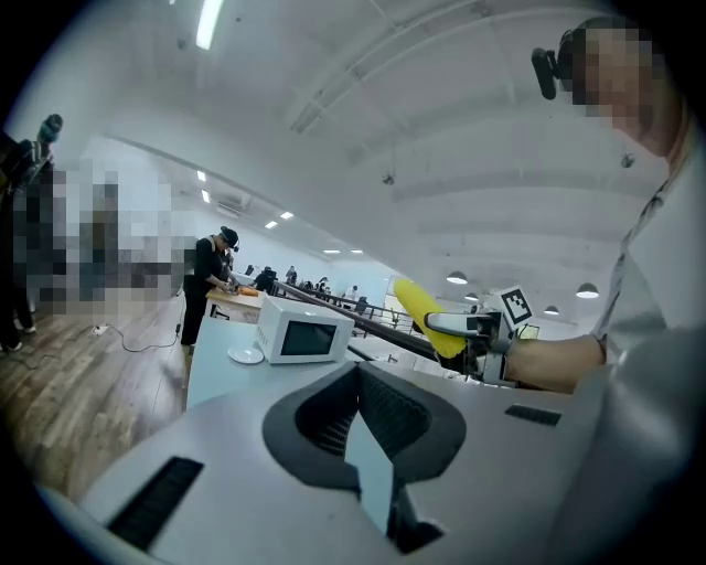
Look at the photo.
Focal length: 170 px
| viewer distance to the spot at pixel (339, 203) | 292 cm |
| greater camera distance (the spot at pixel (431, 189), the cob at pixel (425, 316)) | The spot at pixel (431, 189) |
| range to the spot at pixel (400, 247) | 446 cm |
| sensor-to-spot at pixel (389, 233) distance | 403 cm |
